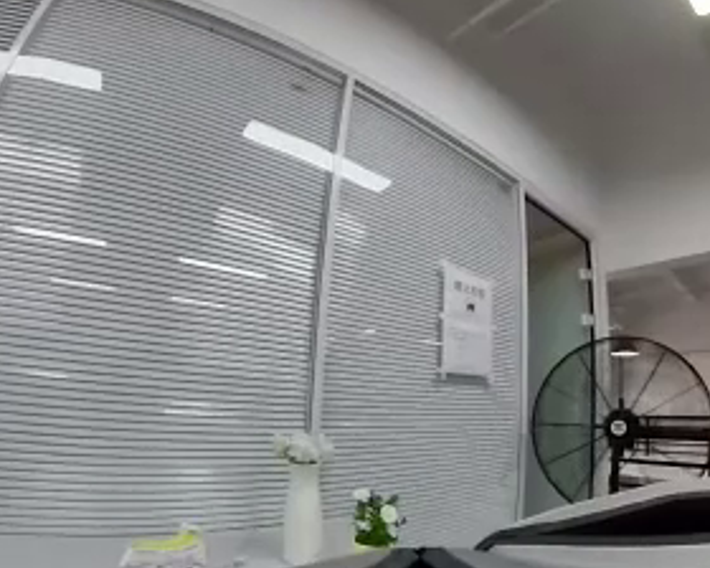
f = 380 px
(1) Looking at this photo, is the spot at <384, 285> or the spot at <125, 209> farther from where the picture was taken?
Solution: spot at <384, 285>
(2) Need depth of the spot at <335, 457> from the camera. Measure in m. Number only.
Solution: 1.19
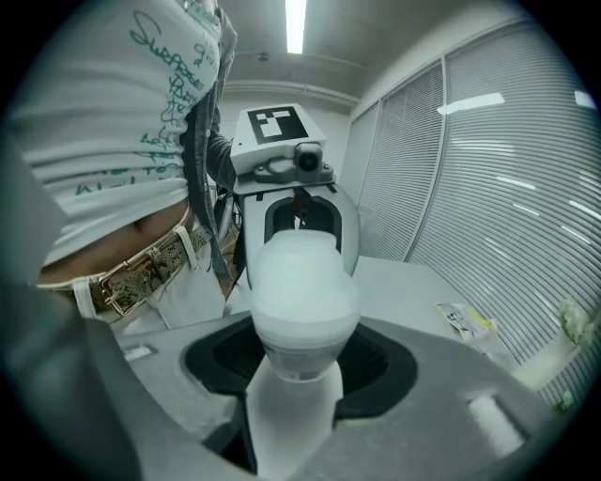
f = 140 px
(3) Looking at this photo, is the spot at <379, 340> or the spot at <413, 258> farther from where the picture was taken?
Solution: spot at <413, 258>
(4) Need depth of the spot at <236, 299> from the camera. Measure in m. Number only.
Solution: 0.33
